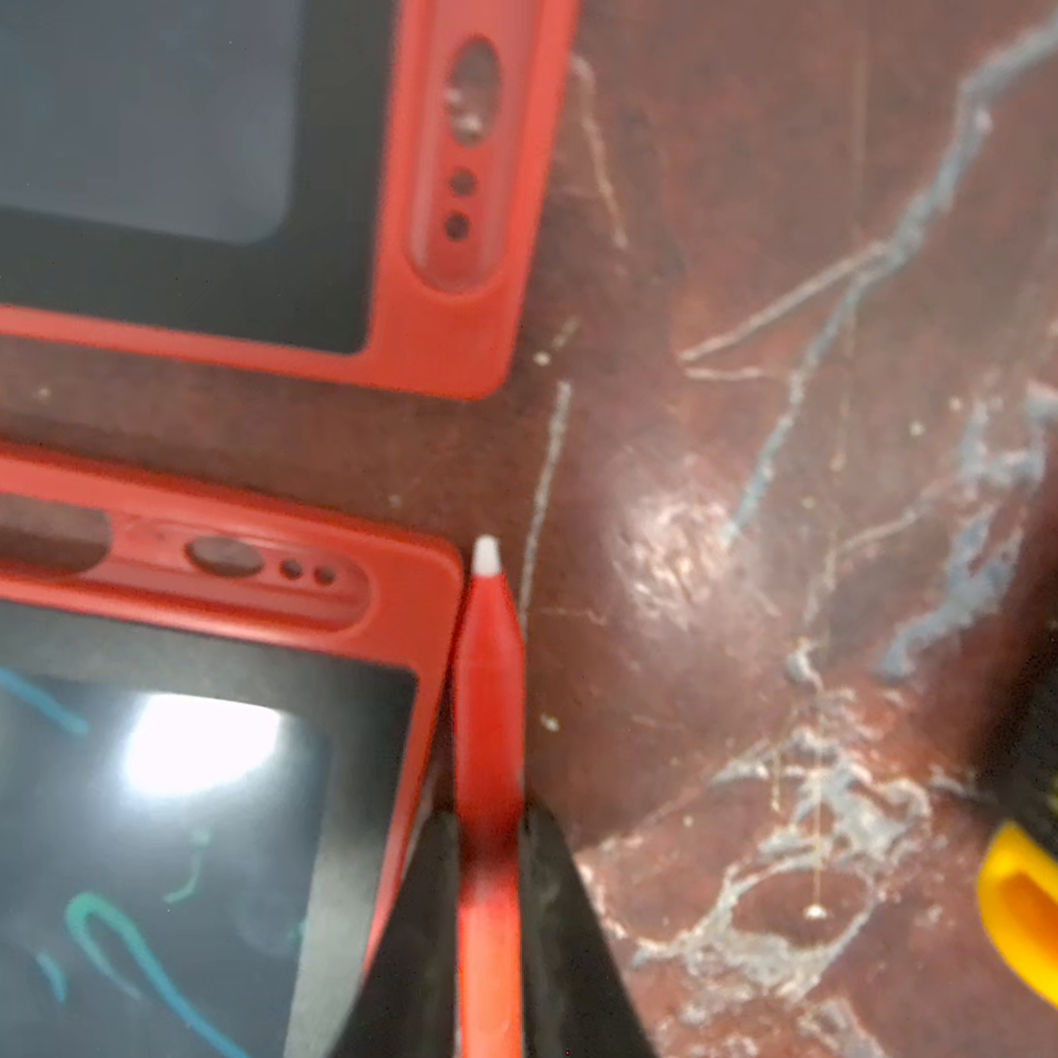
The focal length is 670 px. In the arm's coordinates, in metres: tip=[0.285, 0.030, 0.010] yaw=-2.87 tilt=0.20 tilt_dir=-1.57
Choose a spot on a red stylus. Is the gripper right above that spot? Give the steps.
Red stylus: at (485, 675)
Where the gripper would land: (489, 843)
Gap right in the image ≈ 0.000 m
Gap up in the image ≈ 0.028 m
Image right, in the arm's axes = (cos(yaw), sin(yaw)) = (cos(-2.87), sin(-2.87)) = (-0.963, -0.268)
Image up, in the arm's axes = (-sin(yaw), cos(yaw)) = (0.268, -0.963)
Move = gap right * image right + gap up * image up = 0.000 * (-0.963, -0.268) + 0.028 * (0.268, -0.963) = (0.008, -0.027) m
Target = tip + move = (0.285, 0.030) + (0.008, -0.027) = (0.293, 0.003) m
Distance to move = sqrt(0.008^2 + (-0.027)^2) = 0.028 m
Lined up (within 0.02 m)? 0.028 >= 0.02, so no
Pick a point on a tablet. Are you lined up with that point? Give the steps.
Tablet: at (166, 113)
Where the gripper would land: (489, 843)
Gap right in the image ≈ -0.032 m
Gap up in the image ≈ 0.087 m
Image right, in the arm's axes = (cos(yaw), sin(yaw)) = (cos(-2.87), sin(-2.87)) = (-0.963, -0.268)
Image up, in the arm's axes = (-sin(yaw), cos(yaw)) = (0.268, -0.963)
Move = gap right * image right + gap up * image up = -0.032 * (-0.963, -0.268) + 0.087 * (0.268, -0.963) = (0.054, -0.075) m
Target = tip + move = (0.285, 0.030) + (0.054, -0.075) = (0.339, -0.045) m
Distance to move = sqrt(0.054^2 + (-0.075)^2) = 0.092 m
Lined up (within 0.02 m)? 0.092 >= 0.02, so no
